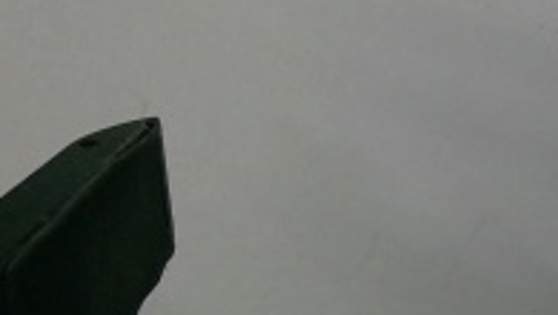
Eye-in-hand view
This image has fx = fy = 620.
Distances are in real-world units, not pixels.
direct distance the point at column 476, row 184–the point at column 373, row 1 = 0.069 m.
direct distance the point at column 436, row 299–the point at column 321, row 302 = 0.024 m.
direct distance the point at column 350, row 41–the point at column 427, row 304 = 0.079 m.
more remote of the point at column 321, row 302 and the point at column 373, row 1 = The point at column 373, row 1.
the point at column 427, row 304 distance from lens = 0.129 m.
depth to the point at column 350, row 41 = 0.175 m.
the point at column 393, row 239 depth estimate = 0.139 m.
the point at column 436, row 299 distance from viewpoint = 0.129 m.
